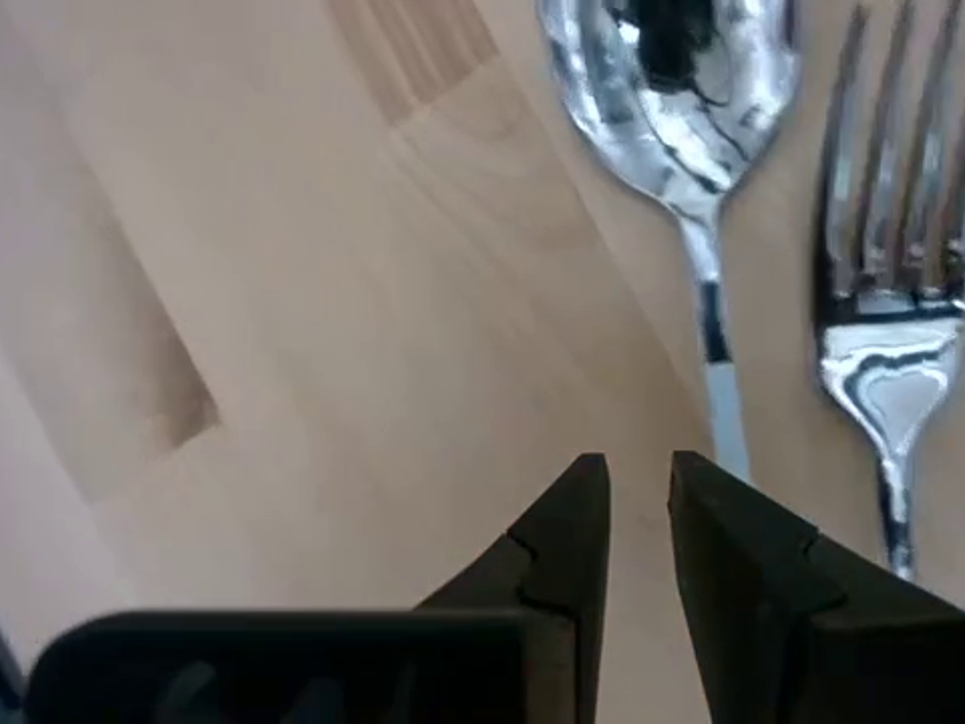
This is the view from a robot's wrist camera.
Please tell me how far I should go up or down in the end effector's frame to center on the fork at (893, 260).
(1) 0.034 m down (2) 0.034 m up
2
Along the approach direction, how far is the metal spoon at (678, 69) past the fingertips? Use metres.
0.025 m.
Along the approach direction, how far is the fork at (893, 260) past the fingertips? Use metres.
0.012 m.
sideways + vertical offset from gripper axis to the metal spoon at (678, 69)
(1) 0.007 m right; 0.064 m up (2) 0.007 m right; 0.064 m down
1
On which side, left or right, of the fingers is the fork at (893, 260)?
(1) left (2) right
2
